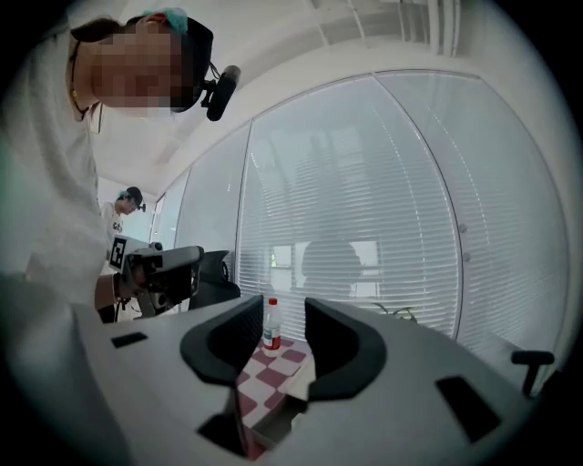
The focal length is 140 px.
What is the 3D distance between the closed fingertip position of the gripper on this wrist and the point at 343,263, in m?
0.499

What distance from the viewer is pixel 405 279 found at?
0.403 m

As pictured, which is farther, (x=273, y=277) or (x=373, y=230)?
(x=273, y=277)

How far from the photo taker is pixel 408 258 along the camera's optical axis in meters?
0.412

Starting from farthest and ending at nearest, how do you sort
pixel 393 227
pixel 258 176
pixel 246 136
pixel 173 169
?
pixel 173 169 > pixel 246 136 > pixel 258 176 > pixel 393 227

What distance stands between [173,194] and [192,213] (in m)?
1.027

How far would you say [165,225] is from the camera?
170.8 centimetres

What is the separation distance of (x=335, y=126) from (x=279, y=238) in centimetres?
72.1

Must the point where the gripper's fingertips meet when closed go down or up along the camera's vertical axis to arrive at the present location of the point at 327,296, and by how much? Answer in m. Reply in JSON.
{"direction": "down", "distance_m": 0.211}

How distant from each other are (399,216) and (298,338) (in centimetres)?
68.5

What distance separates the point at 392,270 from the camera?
43.6 centimetres

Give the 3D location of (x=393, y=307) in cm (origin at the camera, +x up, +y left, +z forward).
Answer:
(-27.9, -41.4, 40.1)

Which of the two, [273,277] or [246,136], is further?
[246,136]

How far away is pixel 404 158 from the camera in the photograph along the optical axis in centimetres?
45.8

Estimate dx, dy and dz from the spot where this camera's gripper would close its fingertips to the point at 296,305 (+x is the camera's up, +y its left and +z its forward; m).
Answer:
(-0.278, -0.064, 0.482)

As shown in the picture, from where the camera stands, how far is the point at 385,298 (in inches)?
16.72

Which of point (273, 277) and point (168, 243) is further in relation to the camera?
point (168, 243)

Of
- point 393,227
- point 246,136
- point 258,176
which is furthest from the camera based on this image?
point 246,136

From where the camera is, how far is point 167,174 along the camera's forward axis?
2301 millimetres

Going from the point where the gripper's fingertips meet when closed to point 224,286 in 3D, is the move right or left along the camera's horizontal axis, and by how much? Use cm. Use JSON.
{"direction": "left", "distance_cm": 29.4}

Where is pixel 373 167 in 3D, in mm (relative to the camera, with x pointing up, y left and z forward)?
(303, -409, 527)

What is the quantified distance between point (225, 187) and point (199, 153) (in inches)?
41.15

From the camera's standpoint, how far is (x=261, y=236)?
0.759 metres

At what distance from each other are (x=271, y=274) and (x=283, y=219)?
0.289m

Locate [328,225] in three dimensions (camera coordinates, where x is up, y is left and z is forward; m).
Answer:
(0.036, -0.196, 0.593)

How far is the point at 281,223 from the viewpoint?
710 mm

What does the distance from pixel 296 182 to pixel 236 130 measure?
1.036 meters
